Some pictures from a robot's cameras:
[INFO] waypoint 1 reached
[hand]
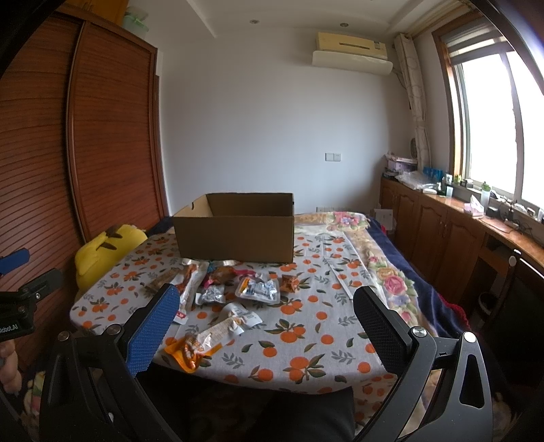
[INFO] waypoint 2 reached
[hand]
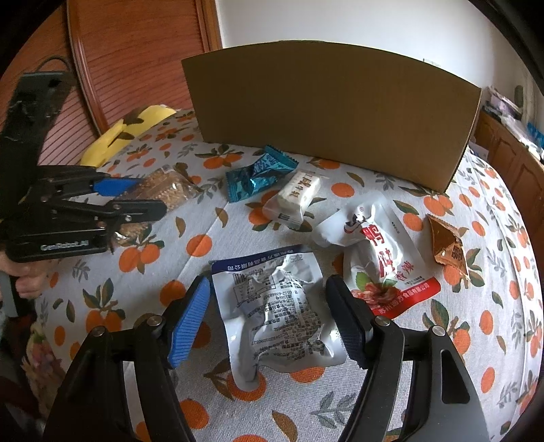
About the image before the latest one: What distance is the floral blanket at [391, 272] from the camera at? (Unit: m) 0.82 m
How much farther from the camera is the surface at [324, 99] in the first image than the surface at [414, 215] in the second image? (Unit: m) 1.71 m
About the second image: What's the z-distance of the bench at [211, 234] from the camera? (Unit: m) 0.16 m
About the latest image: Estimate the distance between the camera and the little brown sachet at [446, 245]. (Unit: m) 0.11 m
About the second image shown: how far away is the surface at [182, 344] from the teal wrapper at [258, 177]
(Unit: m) 0.14 m
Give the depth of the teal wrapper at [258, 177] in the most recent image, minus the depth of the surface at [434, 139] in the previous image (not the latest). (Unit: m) -1.25 m
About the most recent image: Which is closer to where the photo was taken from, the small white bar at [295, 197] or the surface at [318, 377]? The surface at [318, 377]
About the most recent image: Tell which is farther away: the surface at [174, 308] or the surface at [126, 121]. The surface at [126, 121]
